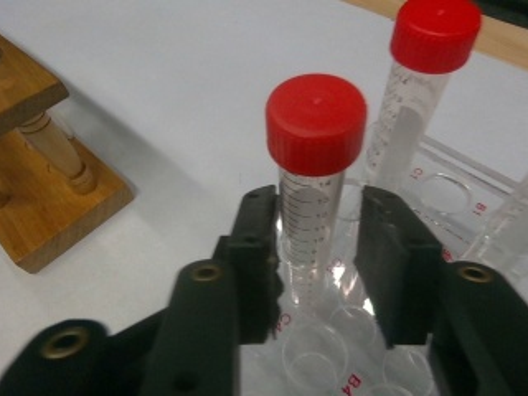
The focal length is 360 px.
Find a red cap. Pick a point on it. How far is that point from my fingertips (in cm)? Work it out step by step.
Where the fingertips would meet: at (311, 218), depth ≈ 11.2 cm
Red cap: at (315, 106), depth ≈ 5.8 cm
Ahead = object depth - fingertip depth = 5.8 - 11.2 = -5.4 cm
Right of the fingertips ≈ -0.4 cm
Down from the fingertips ≈ -2.1 cm
Distance = √(ahead² + right² + down²) = √((-5.4)² + (-0.4)² + (-2.1)²) = 5.8 cm
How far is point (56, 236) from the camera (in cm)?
19.0
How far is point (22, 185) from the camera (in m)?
0.21
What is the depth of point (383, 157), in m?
0.13
